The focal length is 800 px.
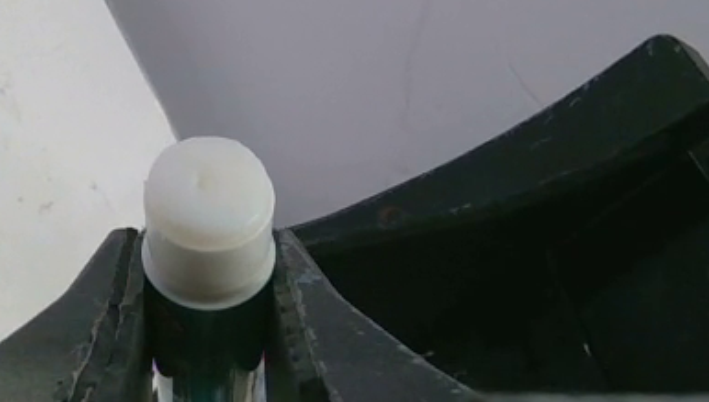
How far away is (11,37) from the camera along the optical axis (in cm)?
58.6

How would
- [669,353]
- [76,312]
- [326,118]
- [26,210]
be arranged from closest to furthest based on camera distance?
[76,312], [669,353], [26,210], [326,118]

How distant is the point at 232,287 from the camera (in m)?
0.118

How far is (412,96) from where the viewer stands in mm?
739

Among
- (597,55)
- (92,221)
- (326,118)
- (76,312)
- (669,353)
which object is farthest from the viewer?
(326,118)

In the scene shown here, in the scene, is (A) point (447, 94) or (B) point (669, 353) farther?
(A) point (447, 94)

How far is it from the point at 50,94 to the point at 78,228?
0.367 ft

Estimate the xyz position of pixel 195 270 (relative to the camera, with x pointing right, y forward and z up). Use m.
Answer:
(-0.023, 0.113, -0.010)

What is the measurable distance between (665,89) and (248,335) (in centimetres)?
10.4

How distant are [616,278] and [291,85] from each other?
0.600m

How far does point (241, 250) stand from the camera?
0.113 m

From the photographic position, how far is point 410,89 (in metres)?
0.738

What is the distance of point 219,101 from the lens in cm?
78.5

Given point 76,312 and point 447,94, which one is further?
point 447,94

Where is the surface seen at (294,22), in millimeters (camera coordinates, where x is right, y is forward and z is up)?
(-57, 736, 166)

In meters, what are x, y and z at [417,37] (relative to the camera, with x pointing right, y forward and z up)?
(0.053, 0.717, 0.145)

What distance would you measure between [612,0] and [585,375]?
545 mm

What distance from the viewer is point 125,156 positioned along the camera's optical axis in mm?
674

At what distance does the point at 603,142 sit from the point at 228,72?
628 millimetres

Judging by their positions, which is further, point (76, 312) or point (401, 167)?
point (401, 167)

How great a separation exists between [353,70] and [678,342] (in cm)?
59.0

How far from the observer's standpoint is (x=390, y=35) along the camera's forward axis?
72.2cm

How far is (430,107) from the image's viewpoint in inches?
29.14
